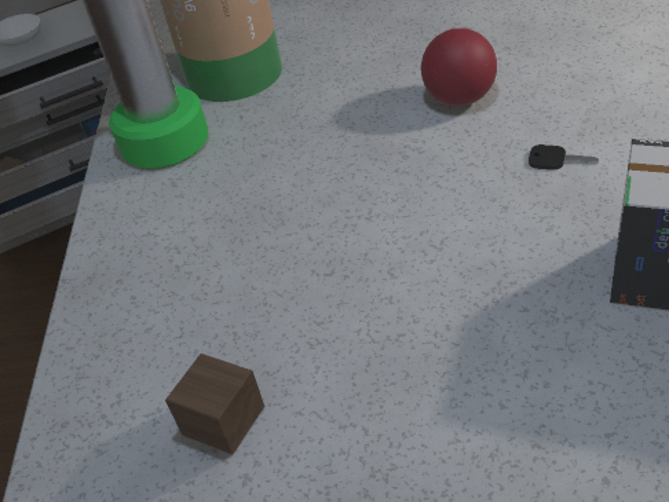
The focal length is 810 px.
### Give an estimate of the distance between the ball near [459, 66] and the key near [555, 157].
The actual distance between the ball near [459, 66] and the key near [555, 157] is close to 10.0 centimeters.

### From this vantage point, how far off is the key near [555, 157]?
The camera's distance to the key near [555, 157] comes out to 58.4 centimeters.

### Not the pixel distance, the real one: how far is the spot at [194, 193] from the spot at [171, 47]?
The Euclidean distance from the spot at [194, 193] to the spot at [171, 47] measures 23.6 centimeters.

